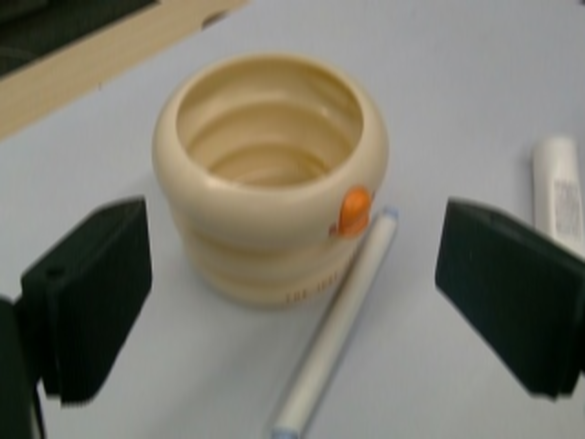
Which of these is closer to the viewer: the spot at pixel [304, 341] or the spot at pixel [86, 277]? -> The spot at pixel [86, 277]
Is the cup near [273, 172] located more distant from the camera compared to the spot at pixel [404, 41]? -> Nope
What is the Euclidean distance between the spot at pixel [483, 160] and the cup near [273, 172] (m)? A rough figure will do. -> Around 0.16 meters
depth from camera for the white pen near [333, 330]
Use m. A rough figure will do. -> Around 0.21 meters
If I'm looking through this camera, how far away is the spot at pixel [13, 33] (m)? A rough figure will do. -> Around 1.33 meters
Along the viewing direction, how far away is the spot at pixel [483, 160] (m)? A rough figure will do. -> Around 0.29 meters
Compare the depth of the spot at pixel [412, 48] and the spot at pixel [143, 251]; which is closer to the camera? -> The spot at pixel [143, 251]
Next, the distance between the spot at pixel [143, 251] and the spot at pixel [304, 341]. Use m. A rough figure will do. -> Around 0.14 meters
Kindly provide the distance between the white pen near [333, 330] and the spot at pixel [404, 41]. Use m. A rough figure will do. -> Around 0.27 meters
